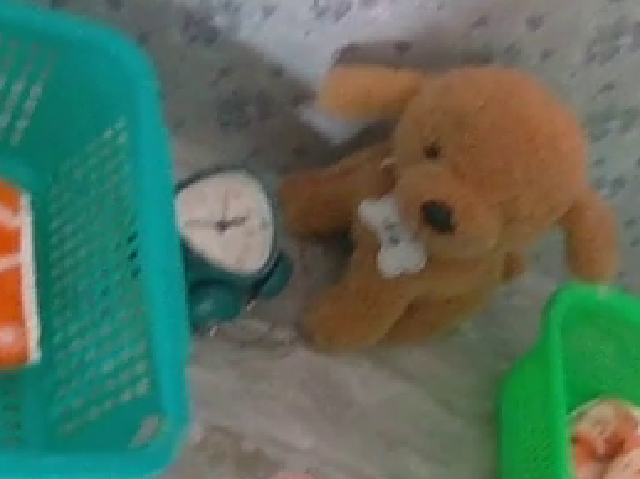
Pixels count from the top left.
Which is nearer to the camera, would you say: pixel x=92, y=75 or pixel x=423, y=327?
Pixel x=92, y=75

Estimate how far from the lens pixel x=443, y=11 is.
24.3 inches

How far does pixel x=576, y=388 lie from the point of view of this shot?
30.4 inches

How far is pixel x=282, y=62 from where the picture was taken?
25.9 inches

